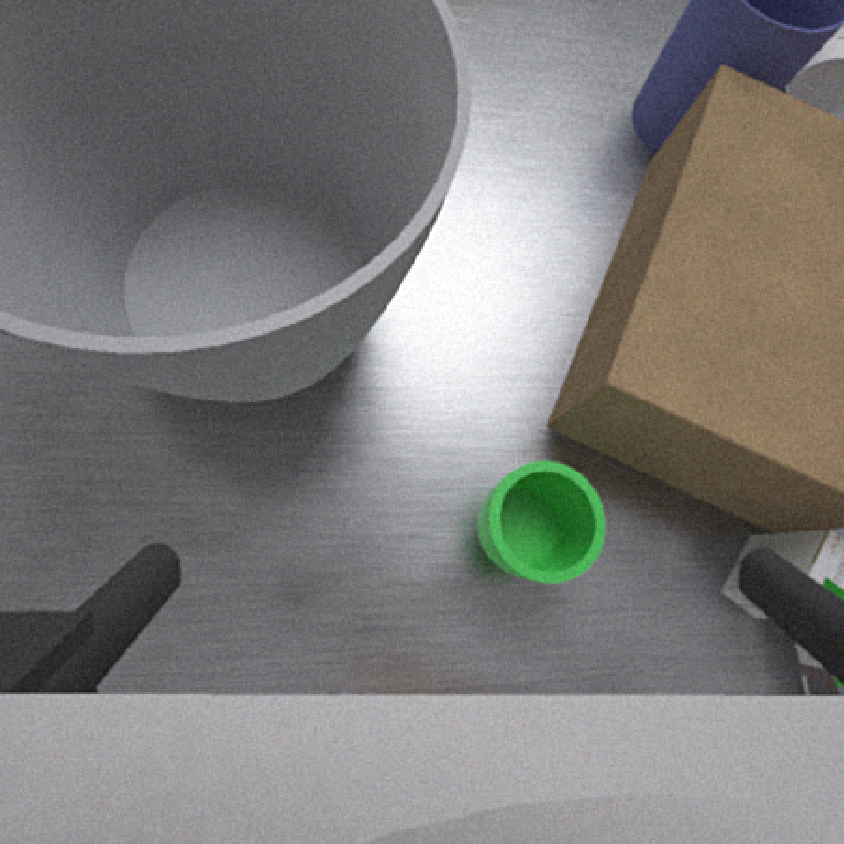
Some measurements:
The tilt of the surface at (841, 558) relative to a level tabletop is 0 degrees.
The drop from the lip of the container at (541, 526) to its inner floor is 3.8 cm.
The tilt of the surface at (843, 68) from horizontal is 89 degrees.
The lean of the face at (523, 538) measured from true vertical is 90 degrees.
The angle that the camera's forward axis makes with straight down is 15 degrees.
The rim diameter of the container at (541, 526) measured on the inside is 4.2 cm.
